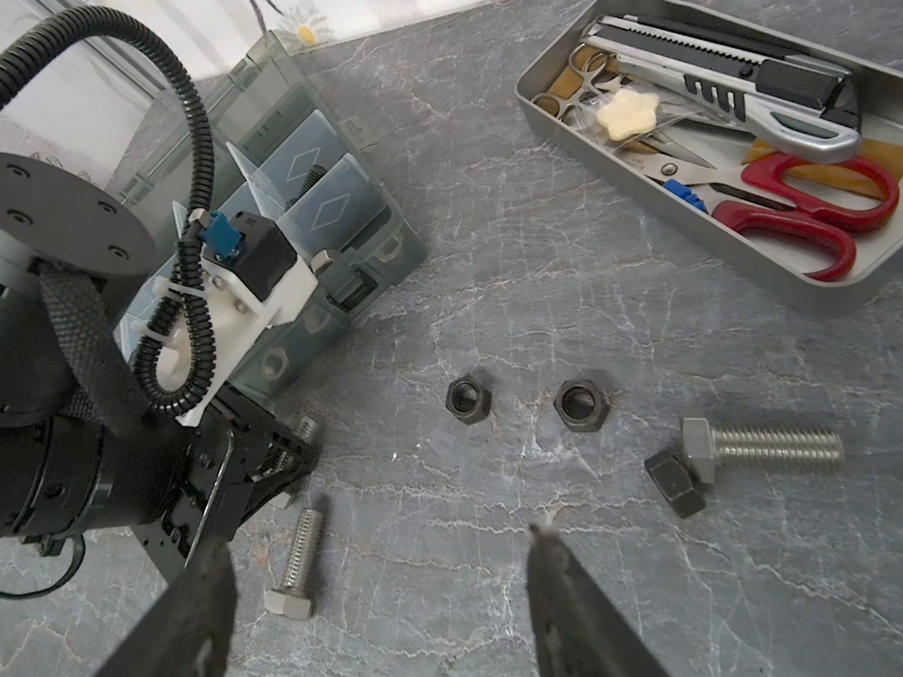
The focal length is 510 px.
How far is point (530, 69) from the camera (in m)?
0.316
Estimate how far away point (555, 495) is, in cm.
23.4
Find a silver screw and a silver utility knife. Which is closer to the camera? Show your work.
Silver screw: at (716, 447), depth: about 19.4 cm
Silver utility knife: at (790, 97), depth: about 22.9 cm
Depths: 19.4 < 22.9
Answer: silver screw
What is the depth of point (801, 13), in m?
0.267
